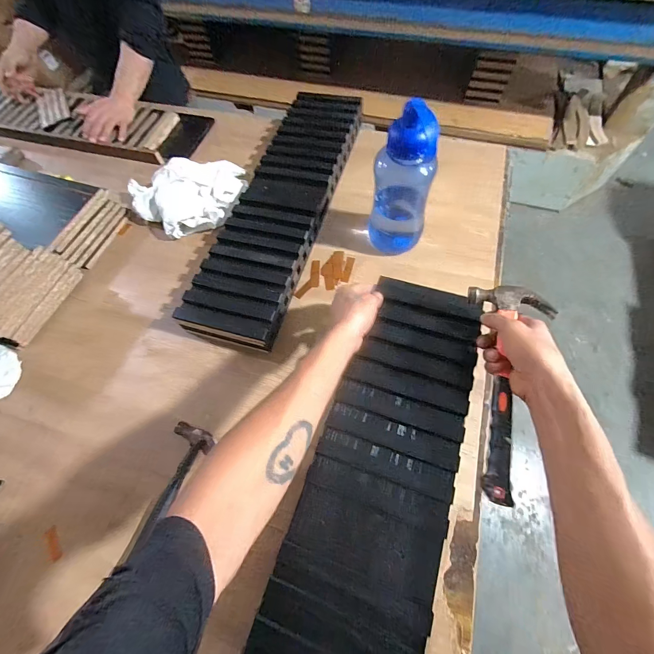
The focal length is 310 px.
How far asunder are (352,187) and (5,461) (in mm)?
958

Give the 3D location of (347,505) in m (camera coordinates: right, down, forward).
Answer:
(0.025, 0.222, 0.389)

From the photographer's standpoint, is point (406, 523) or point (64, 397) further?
point (64, 397)

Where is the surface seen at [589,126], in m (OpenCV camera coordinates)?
(1.308, -0.999, 1.552)

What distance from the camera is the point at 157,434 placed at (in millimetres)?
527

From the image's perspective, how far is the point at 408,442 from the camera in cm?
41.1

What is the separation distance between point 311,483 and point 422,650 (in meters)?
0.19

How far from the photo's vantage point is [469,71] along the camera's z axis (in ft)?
5.42

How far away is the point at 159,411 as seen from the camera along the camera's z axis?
21.38 inches

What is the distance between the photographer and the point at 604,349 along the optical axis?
1475 mm

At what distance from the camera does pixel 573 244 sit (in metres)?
1.62

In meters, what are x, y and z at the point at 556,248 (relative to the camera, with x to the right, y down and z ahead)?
(1.233, -0.421, 1.678)

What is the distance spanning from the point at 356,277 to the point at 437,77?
179.1 cm

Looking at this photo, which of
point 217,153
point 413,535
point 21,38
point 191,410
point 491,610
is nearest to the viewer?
point 413,535

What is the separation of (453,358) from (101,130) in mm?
1087

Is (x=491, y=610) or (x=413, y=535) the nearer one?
(x=413, y=535)

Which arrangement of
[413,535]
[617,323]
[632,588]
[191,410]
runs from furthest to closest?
[617,323]
[191,410]
[413,535]
[632,588]

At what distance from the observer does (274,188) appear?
67.8cm

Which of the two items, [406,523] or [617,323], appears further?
[617,323]

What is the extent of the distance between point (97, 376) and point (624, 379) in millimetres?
1939

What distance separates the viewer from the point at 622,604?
0.23 metres

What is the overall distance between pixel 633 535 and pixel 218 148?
3.308 ft

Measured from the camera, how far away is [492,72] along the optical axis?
1.59 meters
